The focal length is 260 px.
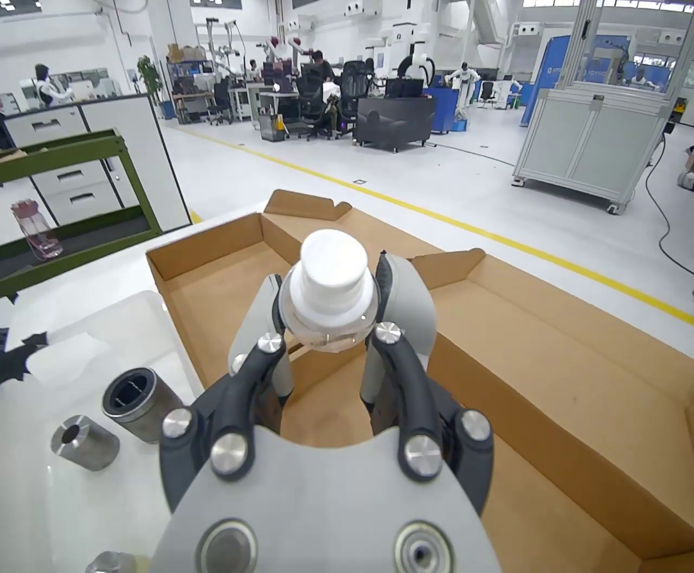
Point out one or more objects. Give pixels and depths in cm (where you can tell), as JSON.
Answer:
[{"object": "green rack", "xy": [81, 157], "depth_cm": 70.9}, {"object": "dark ring bearing", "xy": [133, 394]}, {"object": "small metal bushing", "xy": [84, 439], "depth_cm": 22.2}]

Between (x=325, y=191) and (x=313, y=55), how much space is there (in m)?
3.157

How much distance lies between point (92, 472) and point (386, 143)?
13.450 ft

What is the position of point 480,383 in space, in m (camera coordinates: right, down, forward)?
(0.143, 0.106, 0.252)

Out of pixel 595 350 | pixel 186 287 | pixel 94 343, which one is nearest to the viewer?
pixel 94 343

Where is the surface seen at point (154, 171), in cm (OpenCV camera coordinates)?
(-118.3, -69.0, 163.5)

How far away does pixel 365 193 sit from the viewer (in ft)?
7.864

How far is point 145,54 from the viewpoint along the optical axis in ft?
15.780

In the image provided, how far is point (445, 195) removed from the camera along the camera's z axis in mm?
2382

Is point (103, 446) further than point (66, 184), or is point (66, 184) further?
point (66, 184)

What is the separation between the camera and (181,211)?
1.863 metres

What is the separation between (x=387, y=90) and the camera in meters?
3.451

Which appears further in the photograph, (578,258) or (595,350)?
(578,258)

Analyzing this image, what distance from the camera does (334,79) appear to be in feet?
13.201

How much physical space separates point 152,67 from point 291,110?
133.68 inches

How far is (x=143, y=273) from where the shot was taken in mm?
497

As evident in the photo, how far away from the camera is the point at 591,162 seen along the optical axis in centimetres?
209.6

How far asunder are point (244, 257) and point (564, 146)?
3.055 meters
